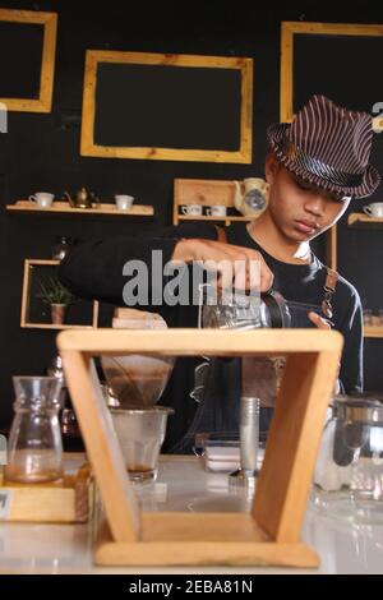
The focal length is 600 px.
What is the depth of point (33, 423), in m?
0.913
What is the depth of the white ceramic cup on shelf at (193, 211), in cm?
402.7
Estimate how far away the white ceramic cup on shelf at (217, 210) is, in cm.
403.5
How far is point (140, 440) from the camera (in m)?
1.089
